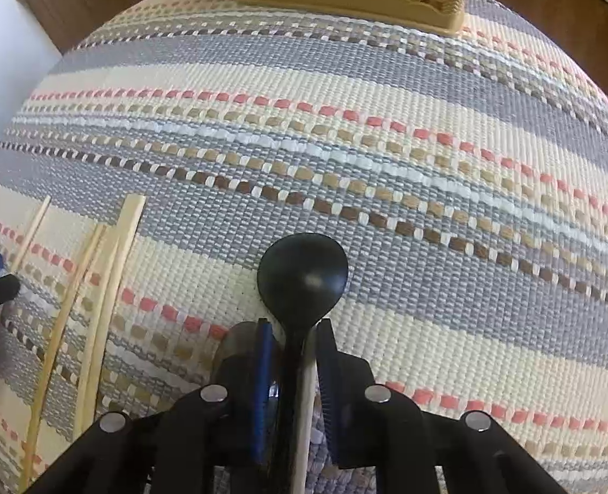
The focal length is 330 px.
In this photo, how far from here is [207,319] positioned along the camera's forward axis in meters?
0.14

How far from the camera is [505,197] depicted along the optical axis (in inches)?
5.68

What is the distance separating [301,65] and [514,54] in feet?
0.53

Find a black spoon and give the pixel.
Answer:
[302, 279]

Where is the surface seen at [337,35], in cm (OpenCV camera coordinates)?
(2.4, -14.5, 19.1)

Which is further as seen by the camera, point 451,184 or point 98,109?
point 98,109

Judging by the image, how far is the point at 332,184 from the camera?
154 millimetres

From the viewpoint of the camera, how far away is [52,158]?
185 mm

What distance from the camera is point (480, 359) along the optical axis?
122 millimetres

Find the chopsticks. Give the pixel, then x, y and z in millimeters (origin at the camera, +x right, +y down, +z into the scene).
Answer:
[93,306], at (-110, 31, 145)

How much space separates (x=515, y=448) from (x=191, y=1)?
1.186 feet

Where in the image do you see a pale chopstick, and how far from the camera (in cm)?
(302,465), 10.5 cm

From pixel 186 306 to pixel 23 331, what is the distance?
0.405 ft

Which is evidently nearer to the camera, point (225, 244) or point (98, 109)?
point (225, 244)

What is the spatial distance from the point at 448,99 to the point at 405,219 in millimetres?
86

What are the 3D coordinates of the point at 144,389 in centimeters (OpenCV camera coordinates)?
(-7.4, 6.7, 13.0)

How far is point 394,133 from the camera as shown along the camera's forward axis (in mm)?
161

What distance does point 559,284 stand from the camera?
0.13 meters

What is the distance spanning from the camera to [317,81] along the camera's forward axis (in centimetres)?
17.7

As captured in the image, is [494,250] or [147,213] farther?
[147,213]
